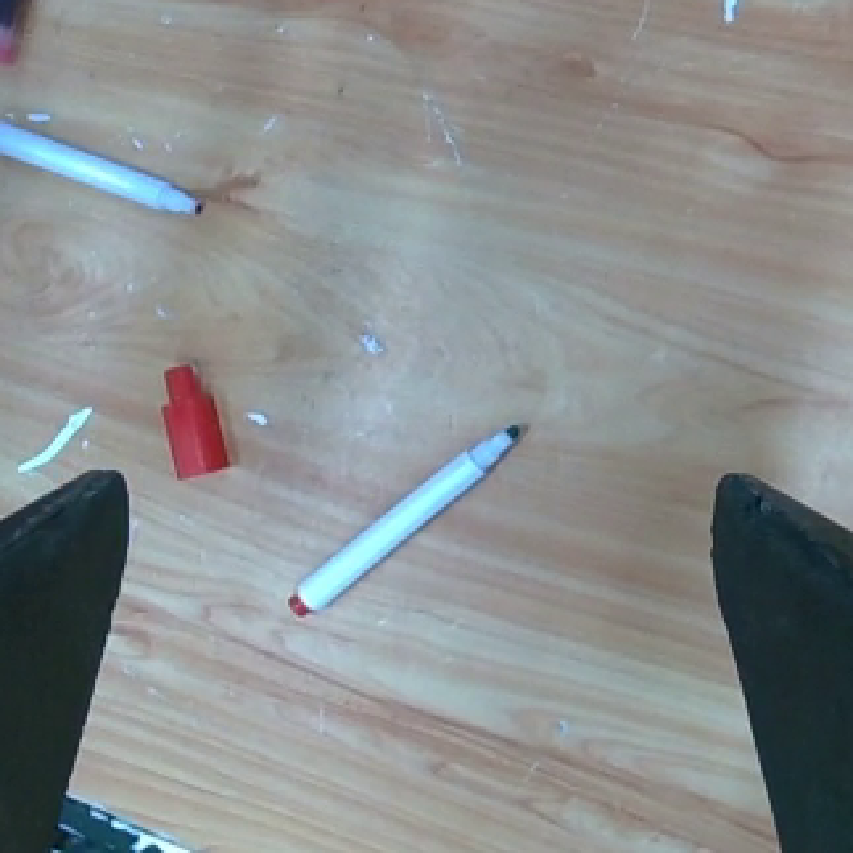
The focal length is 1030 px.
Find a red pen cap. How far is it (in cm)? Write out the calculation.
Position in the image: (196, 423)
Edge pixels: (176, 365), (206, 475)
Size in the image = sqrt((206 - 176)^2 + (475 - 365)^2) = 114 px
Real size ≈ 3.5 cm
Distance = focal length * real size / size in the image = 1030 * 3.5 / 114 = 31.6 cm
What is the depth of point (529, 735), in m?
0.294
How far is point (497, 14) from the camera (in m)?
0.299
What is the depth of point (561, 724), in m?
0.292
